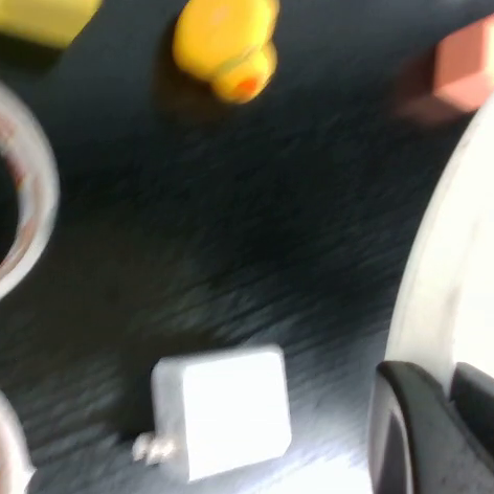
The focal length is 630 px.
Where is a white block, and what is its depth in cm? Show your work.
Pixel: (219, 411)
Opposite edges: (155, 422), (288, 405)
Span in the image = sqrt((288 - 155)**2 + (422 - 405)**2) = 134 px
Actual span ~ 6.3 cm
Depth = focal length * actual span / span in the image = 630 * 6.3 / 134 = 29.6 cm
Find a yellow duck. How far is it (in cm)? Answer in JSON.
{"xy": [225, 39], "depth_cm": 30.5}
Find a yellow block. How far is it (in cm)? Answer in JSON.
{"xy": [42, 12], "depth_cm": 27.5}
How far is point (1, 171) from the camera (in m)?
0.280
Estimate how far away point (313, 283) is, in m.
0.356
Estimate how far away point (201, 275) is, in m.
0.322
